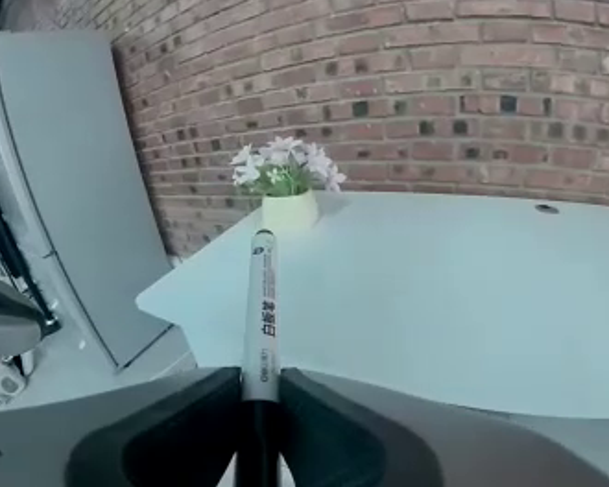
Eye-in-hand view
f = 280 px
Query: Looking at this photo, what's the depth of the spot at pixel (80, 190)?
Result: Roughly 88.4 centimeters.
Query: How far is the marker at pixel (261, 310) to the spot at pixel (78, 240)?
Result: Roughly 117.2 centimeters.
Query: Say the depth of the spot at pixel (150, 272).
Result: Roughly 127.3 centimeters.
